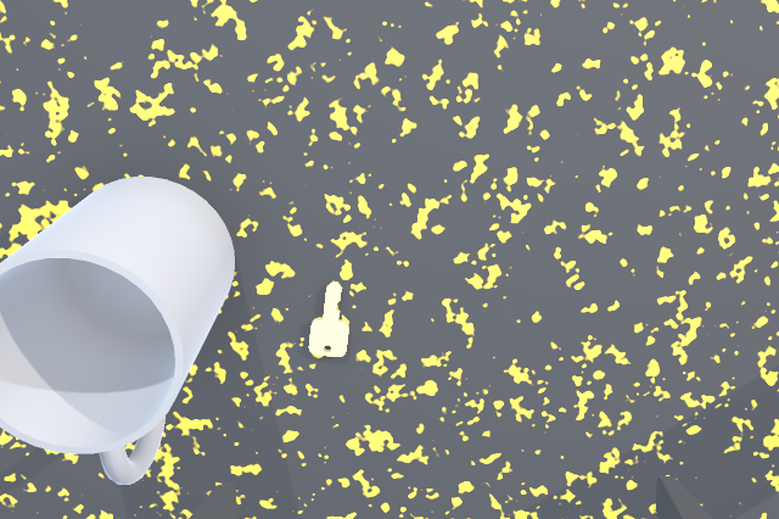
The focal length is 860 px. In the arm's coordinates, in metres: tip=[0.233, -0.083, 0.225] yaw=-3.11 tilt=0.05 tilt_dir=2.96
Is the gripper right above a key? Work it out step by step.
Key: at (330, 327)
Where the gripper would land: (411, 145)
Offset right in the picture ≈ -0.042 m
Offset up in the picture ≈ -0.090 m
Picture right, in the arm's axes = (cos(yaw), sin(yaw)) = (cos(-3.11), sin(-3.11)) = (-1.000, -0.032)
Picture up, in the arm's axes = (-sin(yaw), cos(yaw)) = (0.032, -1.000)
Move = offset right * picture right + offset up * picture up = -0.042 * (-1.000, -0.032) + (-0.090) * (0.032, -1.000) = (0.039, 0.091) m
Target = tip + move = (0.233, -0.083) + (0.039, 0.091) = (0.272, 0.008) m
Length of the move = sqrt(0.039^2 + 0.091^2) = 0.099 m
Lined up (within 0.02 m)? 0.099 >= 0.02, so no
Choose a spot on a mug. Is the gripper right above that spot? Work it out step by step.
Mug: at (94, 327)
Where the gripper would land: (411, 145)
Offset right in the picture ≈ -0.152 m
Offset up in the picture ≈ -0.080 m
Picture right, in the arm's axes = (cos(yaw), sin(yaw)) = (cos(-3.11), sin(-3.11)) = (-1.000, -0.032)
Picture up, in the arm's axes = (-sin(yaw), cos(yaw)) = (0.032, -1.000)
Move = offset right * picture right + offset up * picture up = -0.152 * (-1.000, -0.032) + (-0.080) * (0.032, -1.000) = (0.149, 0.085) m
Target = tip + move = (0.233, -0.083) + (0.149, 0.085) = (0.382, 0.002) m
Length of the move = sqrt(0.149^2 + 0.085^2) = 0.172 m
Lined up (within 0.02 m)? 0.172 >= 0.02, so no
